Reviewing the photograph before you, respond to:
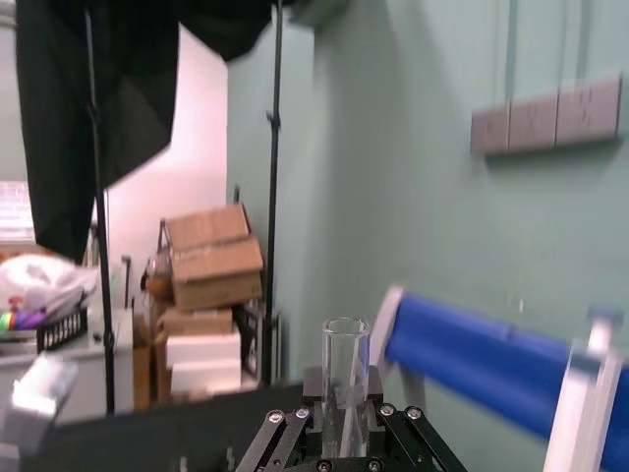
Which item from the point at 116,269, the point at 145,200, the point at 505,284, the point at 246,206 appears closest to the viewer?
the point at 505,284

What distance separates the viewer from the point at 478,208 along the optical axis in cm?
81.8

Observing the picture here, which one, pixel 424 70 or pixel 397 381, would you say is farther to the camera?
pixel 397 381

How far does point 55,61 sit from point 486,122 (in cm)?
103.2

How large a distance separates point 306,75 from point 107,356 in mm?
1211

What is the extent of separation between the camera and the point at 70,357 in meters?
1.04

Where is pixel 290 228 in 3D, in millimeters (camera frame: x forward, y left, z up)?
(1684, 121, 59)

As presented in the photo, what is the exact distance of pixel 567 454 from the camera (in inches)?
8.90

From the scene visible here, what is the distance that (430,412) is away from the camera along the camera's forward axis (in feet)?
3.08

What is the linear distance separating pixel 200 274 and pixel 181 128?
3.987 ft

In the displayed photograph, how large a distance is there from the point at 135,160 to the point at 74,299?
0.45 metres

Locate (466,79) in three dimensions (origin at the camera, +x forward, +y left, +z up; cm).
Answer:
(84.0, -32.3, 35.7)

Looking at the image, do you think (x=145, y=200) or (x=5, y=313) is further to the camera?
(x=145, y=200)

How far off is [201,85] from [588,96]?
94.18 inches

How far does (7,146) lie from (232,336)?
6.846 ft

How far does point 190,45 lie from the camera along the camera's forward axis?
2.48m

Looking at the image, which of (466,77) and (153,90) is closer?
(466,77)

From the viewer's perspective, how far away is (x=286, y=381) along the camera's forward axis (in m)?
1.74

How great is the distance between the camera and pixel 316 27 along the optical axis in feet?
4.67

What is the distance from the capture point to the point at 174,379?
163.7 centimetres

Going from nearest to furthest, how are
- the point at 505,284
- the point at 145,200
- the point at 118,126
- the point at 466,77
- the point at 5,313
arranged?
the point at 505,284 → the point at 466,77 → the point at 118,126 → the point at 5,313 → the point at 145,200

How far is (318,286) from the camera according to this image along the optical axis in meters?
1.46

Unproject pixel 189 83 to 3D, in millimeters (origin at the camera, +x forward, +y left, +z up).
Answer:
(2485, 834, 1028)
